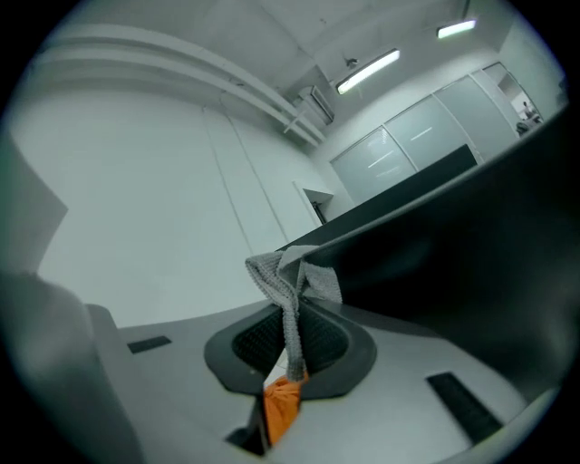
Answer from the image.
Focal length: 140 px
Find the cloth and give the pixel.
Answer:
(293, 304)
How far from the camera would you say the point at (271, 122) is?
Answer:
It's about 2.0 m away.
